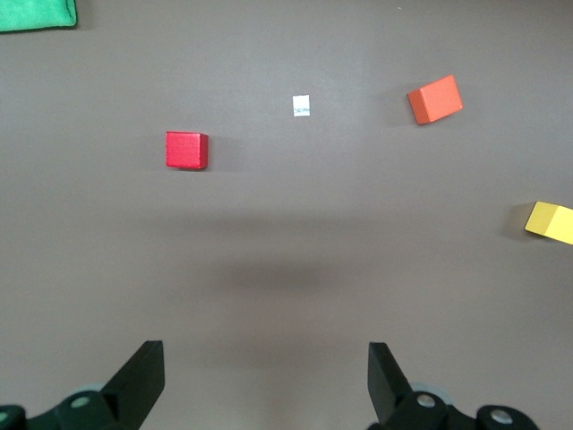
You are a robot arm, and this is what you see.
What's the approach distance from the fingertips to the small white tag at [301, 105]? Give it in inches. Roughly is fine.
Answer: The axial distance from the jaws to the small white tag at [301, 105] is 15 inches.
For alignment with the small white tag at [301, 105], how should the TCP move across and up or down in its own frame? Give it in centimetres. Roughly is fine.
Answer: The in-plane displacement from the gripper axis to the small white tag at [301, 105] amounts to 3 centimetres right and 20 centimetres up.
